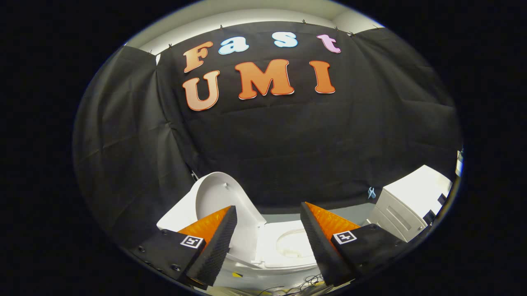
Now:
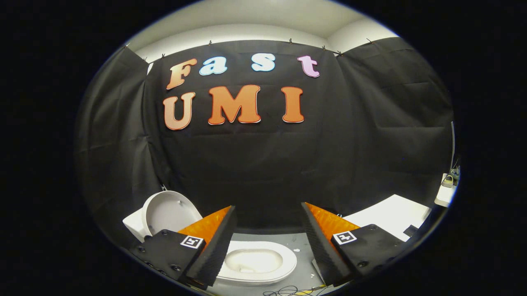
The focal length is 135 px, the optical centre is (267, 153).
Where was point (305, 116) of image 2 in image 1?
[335, 88]
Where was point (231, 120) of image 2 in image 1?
[264, 93]
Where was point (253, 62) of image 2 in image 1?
[275, 40]
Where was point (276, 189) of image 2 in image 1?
[315, 162]
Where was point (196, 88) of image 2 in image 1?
[218, 67]
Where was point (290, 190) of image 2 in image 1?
[328, 163]
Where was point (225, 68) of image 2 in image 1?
[246, 46]
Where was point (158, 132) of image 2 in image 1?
[180, 117]
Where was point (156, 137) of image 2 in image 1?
[179, 122]
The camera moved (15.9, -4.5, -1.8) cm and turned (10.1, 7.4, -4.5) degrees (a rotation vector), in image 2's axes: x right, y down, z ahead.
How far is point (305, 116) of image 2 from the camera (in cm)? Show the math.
Same point in image 1: (335, 88)
Lens distortion: too large to triangulate
Depth by eye ≈ 102.3 cm
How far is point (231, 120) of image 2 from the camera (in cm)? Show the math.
Same point in image 1: (264, 93)
Lens distortion: too large to triangulate
Depth by eye ≈ 95.3 cm
